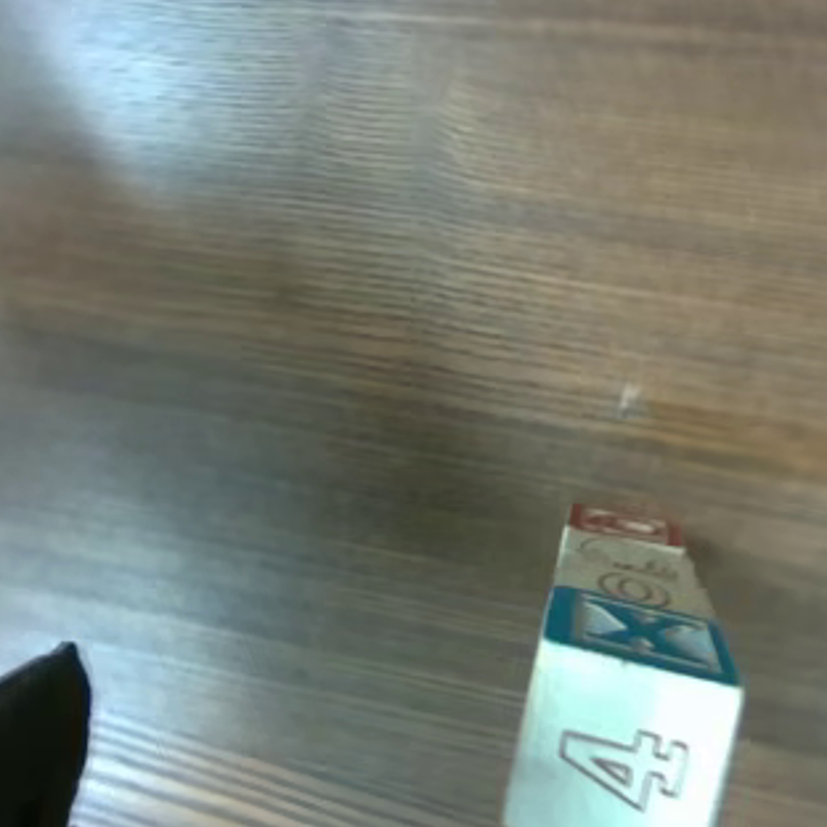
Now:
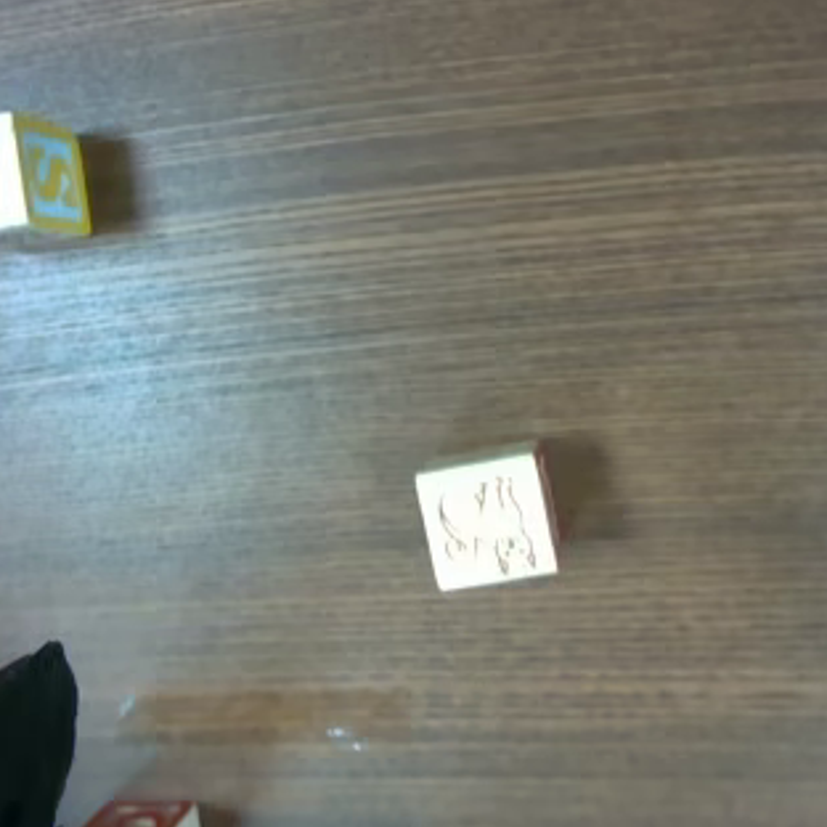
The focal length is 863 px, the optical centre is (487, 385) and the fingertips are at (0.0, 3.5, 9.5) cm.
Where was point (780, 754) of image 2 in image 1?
out of view
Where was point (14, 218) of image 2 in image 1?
out of view
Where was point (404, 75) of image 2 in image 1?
out of view
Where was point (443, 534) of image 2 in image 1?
out of view
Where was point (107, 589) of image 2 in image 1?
[644, 272]
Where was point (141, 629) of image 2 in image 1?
[671, 323]
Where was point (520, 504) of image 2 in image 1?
out of view
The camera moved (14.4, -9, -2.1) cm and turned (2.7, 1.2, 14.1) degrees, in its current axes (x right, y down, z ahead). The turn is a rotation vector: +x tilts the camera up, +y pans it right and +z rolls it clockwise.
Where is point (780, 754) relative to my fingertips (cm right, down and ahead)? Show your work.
Same point in image 1: out of view, so can't triangulate
Depth ≈ 23.6 cm
Right of the camera = (x − centre x) × depth / focal length = (780 − 487) × 23.6 / 863 = 8.0 cm
Down from the camera = (y − centre y) × depth / focal length = (754 − 385) × 23.6 / 863 = 10.1 cm
From the fingertips = (right, down, depth) − fingertips = (8.0, 10.1, 23.6) − (0.0, 3.5, 9.5) = (8.0, 6.6, 14.1) cm
Between the fingers? no
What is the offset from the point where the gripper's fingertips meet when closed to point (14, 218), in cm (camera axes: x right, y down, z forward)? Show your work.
Same point in image 1: out of view, so can't triangulate
Depth ≈ 22.1 cm
Right of the camera = (x − centre x) × depth / focal length = (14 − 487) × 22.1 / 863 = -12.1 cm
Down from the camera = (y − centre y) × depth / focal length = (218 − 385) × 22.1 / 863 = -4.3 cm
From the fingertips = (right, down, depth) − fingertips = (-12.1, -4.3, 22.1) − (0.0, 3.5, 9.5) = (-12.1, -7.8, 12.6) cm
Between the fingers? no
